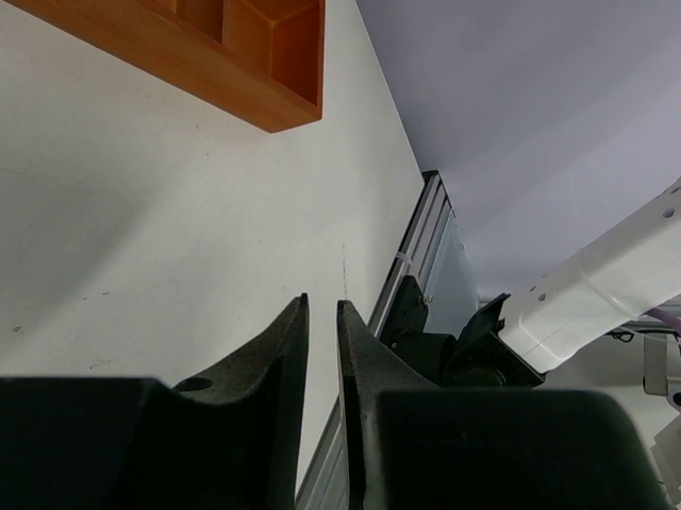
[request] Which one is closer up, the spot at pixel (23, 352) or the spot at pixel (296, 271)?
[reply] the spot at pixel (23, 352)
[request] If you measured from the camera, would the spot at pixel (97, 274) or the spot at pixel (267, 268) be closer?
[reply] the spot at pixel (97, 274)
[request] What's the distance between the spot at pixel (267, 268) and the spot at pixel (488, 357)? A rough figure will do.
[reply] 8 inches
[request] What's the camera's distance to the spot at pixel (108, 129)? A rough figure will do.
[reply] 8 inches
[request] How far away does the spot at pixel (593, 112) sit from the point where this was shot? A rough figure will do.
[reply] 18 inches
[request] How far off is the spot at pixel (97, 274) from the spot at pixel (23, 352)? A rough figure will do.
[reply] 2 inches
[request] Can you estimate how far the spot at pixel (296, 271) is from the spot at pixel (593, 112)? A rough figure will do.
[reply] 15 inches
[request] Depth of the spot at pixel (488, 357) from the viewer? A rough figure will do.
[reply] 14 inches
